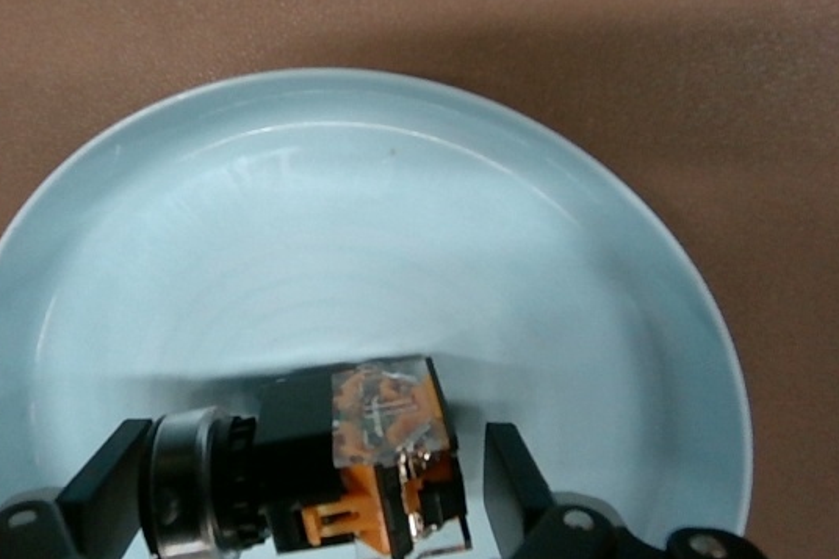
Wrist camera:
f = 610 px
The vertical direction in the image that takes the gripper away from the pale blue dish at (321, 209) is down.
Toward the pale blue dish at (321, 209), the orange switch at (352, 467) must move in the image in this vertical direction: up.
